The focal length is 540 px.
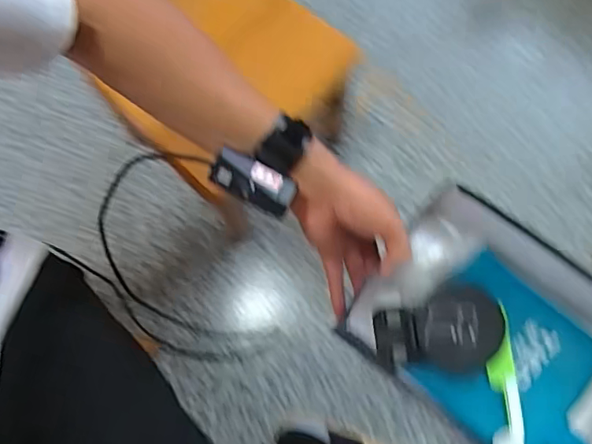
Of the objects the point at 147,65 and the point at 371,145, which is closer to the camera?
the point at 147,65

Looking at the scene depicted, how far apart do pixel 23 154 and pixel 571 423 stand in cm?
97.0

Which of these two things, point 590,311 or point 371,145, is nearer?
point 590,311

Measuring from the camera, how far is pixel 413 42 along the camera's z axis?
3.690 ft

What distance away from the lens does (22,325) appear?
45.5 centimetres

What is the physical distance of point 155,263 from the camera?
3.138 feet

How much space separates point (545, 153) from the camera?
995 mm

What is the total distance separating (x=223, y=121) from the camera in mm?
454

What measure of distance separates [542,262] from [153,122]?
0.486m

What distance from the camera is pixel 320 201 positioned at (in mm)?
486

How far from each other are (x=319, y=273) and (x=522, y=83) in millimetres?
566

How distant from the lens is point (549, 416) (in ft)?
1.796

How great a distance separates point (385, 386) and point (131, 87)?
64.8 cm

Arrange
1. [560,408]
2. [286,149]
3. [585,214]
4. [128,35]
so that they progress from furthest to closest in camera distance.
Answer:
[585,214]
[560,408]
[286,149]
[128,35]

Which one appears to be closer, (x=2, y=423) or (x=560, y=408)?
(x=2, y=423)

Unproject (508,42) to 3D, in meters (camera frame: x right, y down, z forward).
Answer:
(0.436, -0.366, 1.088)

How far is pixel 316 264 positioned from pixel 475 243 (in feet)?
1.394

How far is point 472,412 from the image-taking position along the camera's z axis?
540 mm

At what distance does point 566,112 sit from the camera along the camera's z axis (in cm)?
104.1

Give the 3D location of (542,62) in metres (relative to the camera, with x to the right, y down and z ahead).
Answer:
(0.506, -0.328, 1.090)

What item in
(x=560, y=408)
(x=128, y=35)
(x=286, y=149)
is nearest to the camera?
(x=128, y=35)

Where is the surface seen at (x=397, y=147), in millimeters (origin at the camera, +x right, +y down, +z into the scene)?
(190, -140, 1003)

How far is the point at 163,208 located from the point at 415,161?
1.539 feet
